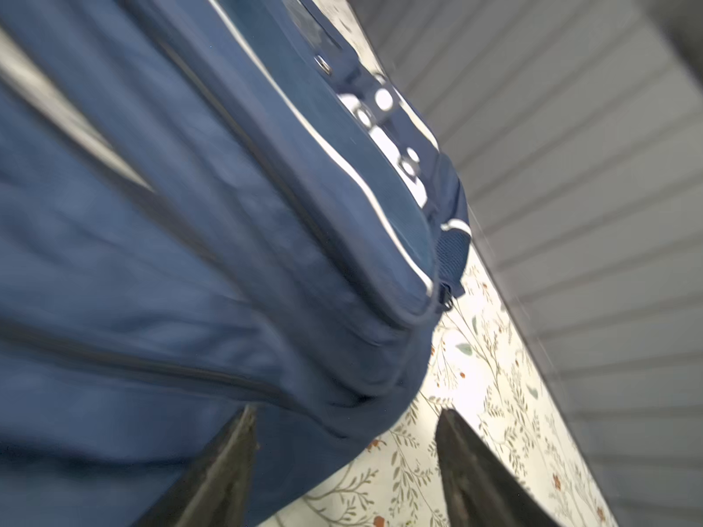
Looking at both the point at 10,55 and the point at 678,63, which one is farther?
the point at 678,63

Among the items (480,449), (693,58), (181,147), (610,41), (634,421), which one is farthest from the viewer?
(634,421)

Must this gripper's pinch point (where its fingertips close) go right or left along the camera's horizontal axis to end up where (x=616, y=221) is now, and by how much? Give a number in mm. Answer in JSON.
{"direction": "right", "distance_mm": 330}

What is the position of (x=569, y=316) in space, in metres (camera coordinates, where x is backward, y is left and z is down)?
(-0.425, -0.309, 0.070)

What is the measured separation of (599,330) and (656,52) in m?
0.310

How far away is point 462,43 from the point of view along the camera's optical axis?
0.463m

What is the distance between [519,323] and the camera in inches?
18.77

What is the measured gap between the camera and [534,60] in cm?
40.0

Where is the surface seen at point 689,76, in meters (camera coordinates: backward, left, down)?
(-0.308, -0.353, -0.183)

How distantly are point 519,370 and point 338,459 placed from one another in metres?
0.323

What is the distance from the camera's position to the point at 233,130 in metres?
0.113

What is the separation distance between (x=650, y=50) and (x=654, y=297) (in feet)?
0.860

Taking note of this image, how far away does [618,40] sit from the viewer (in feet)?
1.113

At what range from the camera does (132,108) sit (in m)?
0.098

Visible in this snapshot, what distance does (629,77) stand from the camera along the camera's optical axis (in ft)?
1.112

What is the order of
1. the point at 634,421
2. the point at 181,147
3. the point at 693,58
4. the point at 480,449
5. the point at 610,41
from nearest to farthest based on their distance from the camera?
the point at 480,449, the point at 181,147, the point at 693,58, the point at 610,41, the point at 634,421

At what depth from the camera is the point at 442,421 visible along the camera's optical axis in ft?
0.296

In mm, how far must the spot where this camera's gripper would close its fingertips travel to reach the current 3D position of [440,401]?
229

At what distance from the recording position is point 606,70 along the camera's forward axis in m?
0.350

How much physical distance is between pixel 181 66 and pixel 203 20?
0.017 meters

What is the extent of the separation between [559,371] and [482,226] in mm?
233

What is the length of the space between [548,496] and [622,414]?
162mm

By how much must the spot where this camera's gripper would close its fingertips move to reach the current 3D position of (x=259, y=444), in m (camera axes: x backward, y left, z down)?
(-0.051, 0.044, 0.034)

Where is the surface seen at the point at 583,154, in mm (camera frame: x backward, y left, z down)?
(-380, -299, -132)

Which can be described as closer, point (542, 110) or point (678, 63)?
point (678, 63)

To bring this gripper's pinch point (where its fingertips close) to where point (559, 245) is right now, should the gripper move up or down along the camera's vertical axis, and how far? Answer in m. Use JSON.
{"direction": "up", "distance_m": 0.073}
